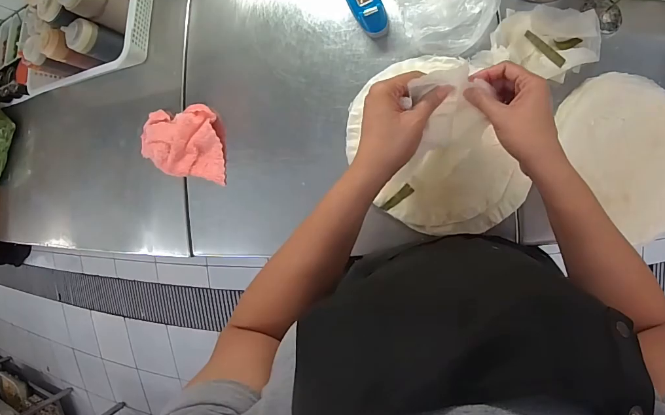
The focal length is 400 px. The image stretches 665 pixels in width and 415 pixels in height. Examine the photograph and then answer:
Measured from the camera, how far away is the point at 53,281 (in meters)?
2.069

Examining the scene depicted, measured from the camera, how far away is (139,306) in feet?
6.212

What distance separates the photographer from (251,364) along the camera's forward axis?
33.2 cm

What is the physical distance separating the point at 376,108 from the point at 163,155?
0.429 metres

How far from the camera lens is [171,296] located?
182.1 centimetres

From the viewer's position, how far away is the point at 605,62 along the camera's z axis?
51.3 cm

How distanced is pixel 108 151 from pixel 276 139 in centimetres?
38.7

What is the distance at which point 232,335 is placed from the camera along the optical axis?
1.304 ft

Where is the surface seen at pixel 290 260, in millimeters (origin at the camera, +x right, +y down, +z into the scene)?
(-42, 53, 397)

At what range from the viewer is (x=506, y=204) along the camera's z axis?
0.549 meters

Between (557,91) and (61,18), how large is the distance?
0.832 m

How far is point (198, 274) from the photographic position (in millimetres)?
1725

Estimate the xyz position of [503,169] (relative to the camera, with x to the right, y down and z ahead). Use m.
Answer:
(0.244, -0.052, 0.538)

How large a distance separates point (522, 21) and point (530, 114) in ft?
0.810

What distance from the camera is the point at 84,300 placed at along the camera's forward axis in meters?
2.008

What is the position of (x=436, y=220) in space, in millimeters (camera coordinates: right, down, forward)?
(149, 20, 570)

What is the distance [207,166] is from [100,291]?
1787 mm
